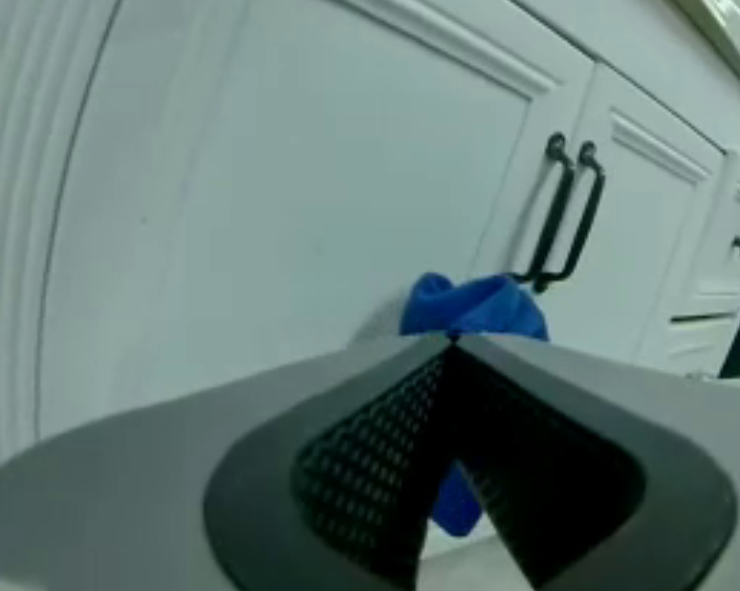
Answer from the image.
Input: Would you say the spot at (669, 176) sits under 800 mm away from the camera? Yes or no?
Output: yes
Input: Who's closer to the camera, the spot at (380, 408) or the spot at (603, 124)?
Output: spot at (380, 408)
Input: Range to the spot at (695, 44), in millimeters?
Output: 297
